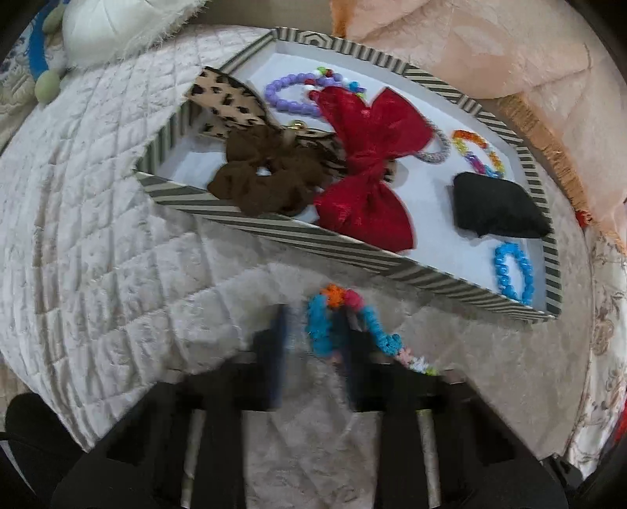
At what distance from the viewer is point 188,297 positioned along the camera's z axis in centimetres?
11.6

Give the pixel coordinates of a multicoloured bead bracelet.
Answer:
(376, 333)

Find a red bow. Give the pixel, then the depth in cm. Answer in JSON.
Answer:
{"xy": [372, 156], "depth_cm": 12.2}

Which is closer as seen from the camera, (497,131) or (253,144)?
(253,144)

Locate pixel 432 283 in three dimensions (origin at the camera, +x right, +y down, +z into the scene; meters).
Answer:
(0.068, 0.015, 0.122)

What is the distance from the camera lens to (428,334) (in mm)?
132

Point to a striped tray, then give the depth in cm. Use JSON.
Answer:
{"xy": [274, 231], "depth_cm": 11.8}

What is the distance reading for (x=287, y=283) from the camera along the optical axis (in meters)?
0.13

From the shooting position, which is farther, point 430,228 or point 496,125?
point 496,125

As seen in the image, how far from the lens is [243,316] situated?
4.67 inches

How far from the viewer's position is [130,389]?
0.295 ft

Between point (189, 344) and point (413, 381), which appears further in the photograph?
point (189, 344)

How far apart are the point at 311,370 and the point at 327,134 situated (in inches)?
5.33

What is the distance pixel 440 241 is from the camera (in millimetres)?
153

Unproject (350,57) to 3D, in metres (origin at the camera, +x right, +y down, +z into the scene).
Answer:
(0.044, -0.214, 0.192)

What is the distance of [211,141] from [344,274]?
12.7 centimetres

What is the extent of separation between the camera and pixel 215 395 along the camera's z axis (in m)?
0.06

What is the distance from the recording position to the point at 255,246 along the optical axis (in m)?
0.13

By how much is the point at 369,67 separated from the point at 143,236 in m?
0.27

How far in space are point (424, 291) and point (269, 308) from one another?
95mm
